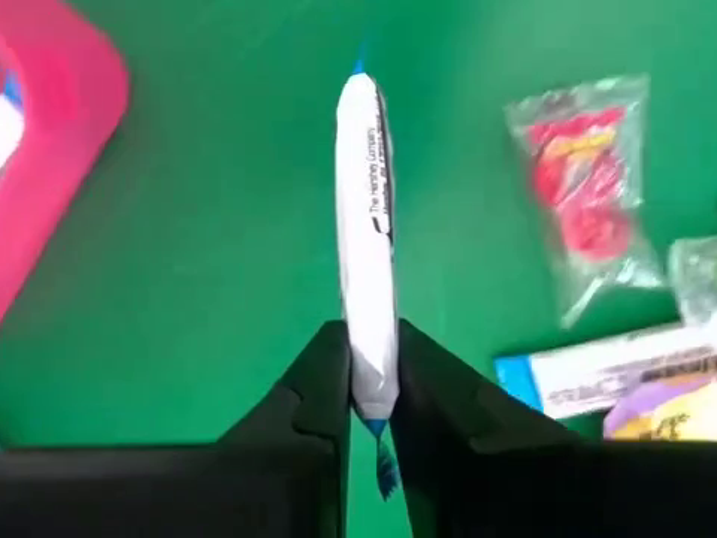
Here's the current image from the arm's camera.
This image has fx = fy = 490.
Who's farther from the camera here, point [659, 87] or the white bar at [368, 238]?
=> point [659, 87]
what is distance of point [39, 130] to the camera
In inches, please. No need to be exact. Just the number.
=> 4
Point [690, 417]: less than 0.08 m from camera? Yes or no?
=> No
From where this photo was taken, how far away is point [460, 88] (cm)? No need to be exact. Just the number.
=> 16
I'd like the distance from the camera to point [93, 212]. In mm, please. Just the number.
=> 183
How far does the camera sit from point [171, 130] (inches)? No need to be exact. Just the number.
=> 7
